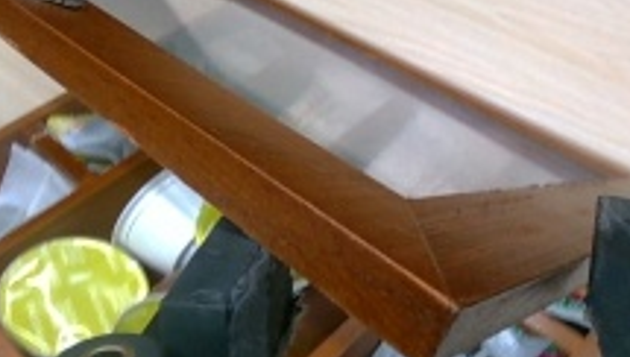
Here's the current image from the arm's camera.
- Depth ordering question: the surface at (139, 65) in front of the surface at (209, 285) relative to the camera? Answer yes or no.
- no
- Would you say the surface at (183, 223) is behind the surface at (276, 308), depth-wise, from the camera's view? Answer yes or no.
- yes
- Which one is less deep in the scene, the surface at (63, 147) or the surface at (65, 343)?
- the surface at (65, 343)
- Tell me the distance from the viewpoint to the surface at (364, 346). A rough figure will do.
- approximately 208 mm
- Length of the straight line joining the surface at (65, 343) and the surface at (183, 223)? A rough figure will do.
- approximately 60 mm
